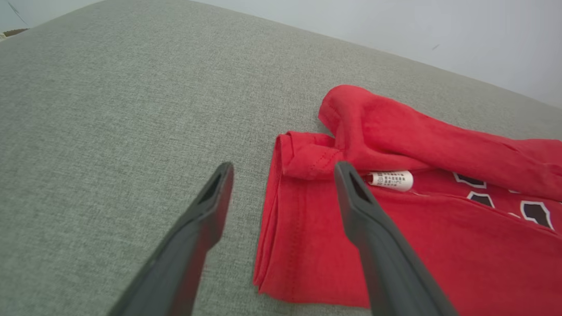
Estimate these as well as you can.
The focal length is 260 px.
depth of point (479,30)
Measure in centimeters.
51.1 cm or so.
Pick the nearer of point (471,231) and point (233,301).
Should be point (233,301).
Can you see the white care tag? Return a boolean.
true
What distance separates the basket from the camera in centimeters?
I'd need a view that shows the basket, and this one doesn't.
